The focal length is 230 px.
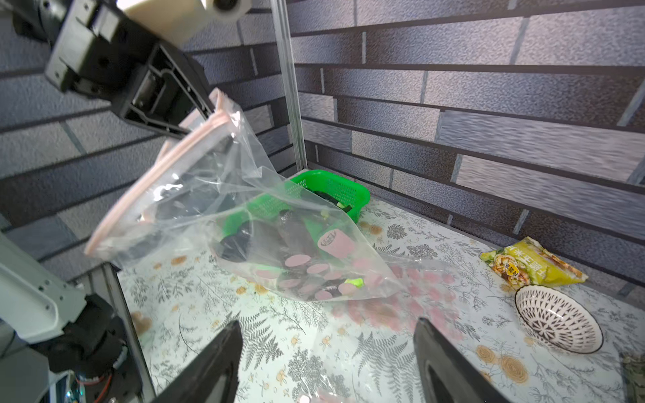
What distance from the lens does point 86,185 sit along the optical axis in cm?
55.6

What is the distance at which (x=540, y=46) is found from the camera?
0.42 meters

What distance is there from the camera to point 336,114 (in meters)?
0.79

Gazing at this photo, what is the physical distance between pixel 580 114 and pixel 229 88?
2.823 ft

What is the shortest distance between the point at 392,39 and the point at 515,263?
0.57 m

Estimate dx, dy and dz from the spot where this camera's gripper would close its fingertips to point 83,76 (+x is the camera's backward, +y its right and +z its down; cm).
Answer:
(-5.6, -16.3, -13.0)

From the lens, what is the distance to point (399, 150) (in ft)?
2.28

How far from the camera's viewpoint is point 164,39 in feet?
0.55

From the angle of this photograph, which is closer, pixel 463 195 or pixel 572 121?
pixel 572 121

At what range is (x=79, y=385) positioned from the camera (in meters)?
0.39

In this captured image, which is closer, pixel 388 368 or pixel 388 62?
pixel 388 368

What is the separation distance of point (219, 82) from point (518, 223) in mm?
909

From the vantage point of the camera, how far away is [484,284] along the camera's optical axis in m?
0.51

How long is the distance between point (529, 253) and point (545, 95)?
303 mm

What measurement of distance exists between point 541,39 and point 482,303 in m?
0.49

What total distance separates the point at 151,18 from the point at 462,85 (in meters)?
0.58

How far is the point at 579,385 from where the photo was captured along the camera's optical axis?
0.36 m

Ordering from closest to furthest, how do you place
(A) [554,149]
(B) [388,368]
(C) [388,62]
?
1. (B) [388,368]
2. (A) [554,149]
3. (C) [388,62]

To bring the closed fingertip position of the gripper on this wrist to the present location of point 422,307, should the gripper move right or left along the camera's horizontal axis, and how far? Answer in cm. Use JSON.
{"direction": "right", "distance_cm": 20.4}

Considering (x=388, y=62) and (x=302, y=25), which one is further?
(x=302, y=25)

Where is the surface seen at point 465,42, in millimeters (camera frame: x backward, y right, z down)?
(-484, 300, -321)

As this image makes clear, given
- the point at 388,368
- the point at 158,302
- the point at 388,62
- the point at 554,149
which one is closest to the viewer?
the point at 388,368

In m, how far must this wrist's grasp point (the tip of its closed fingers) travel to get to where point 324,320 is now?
0.42

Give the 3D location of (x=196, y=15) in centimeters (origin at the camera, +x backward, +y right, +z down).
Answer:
(-18.0, -10.4, -14.0)

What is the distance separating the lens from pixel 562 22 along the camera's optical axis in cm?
39.0

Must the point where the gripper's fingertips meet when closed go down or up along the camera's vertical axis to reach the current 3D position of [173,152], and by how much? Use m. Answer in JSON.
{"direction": "up", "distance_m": 0.082}

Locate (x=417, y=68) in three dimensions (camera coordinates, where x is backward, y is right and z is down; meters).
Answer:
(-0.565, 0.229, -0.315)
